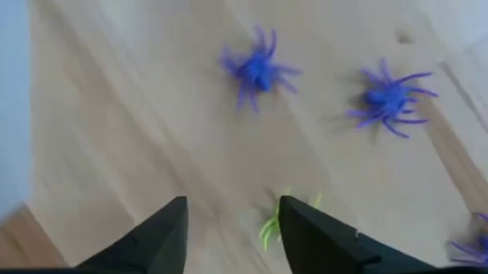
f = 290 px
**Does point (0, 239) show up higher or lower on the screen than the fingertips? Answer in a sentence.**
In the 2D image, point (0, 239) appears lower than the fingertips.

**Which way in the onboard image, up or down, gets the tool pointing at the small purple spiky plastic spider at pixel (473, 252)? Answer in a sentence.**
The answer is down.

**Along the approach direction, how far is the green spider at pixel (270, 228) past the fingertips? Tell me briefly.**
About 2.1 cm.

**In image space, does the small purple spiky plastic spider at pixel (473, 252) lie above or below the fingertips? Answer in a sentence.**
The small purple spiky plastic spider at pixel (473, 252) appears below the fingertips in the image.

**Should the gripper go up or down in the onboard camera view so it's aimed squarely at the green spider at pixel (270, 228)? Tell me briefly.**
Down, as the camera sees it.

